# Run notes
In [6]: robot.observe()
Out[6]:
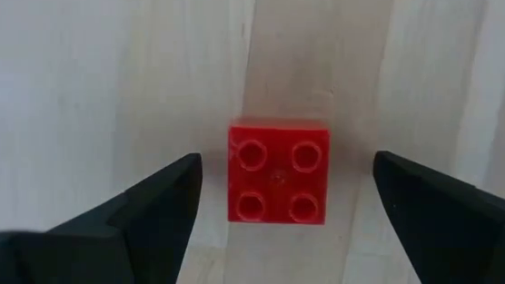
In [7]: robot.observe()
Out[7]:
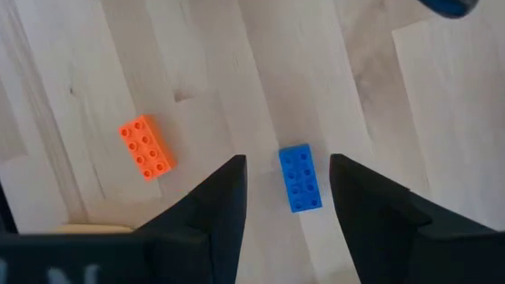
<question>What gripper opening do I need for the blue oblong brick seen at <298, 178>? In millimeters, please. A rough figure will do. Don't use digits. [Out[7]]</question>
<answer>thirty-three millimetres</answer>
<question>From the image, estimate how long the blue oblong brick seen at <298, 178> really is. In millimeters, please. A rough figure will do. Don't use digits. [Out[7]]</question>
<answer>sixty-seven millimetres</answer>
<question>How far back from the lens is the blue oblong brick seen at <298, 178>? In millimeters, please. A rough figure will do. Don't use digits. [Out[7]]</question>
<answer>two hundred ninety-eight millimetres</answer>
